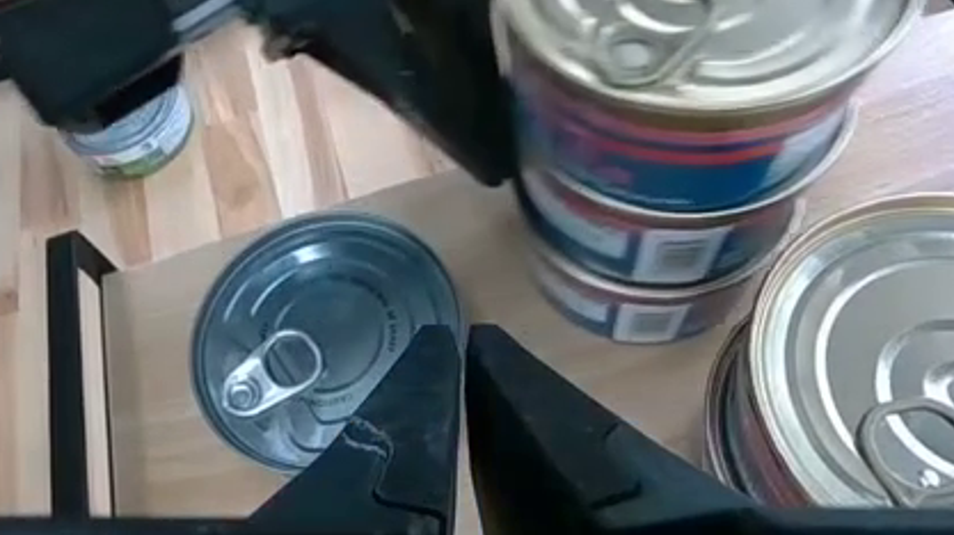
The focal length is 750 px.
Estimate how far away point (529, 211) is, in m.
0.21
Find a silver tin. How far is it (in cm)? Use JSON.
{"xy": [321, 300], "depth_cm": 23.6}
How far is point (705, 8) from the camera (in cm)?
15.4
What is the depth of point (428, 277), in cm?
23.3
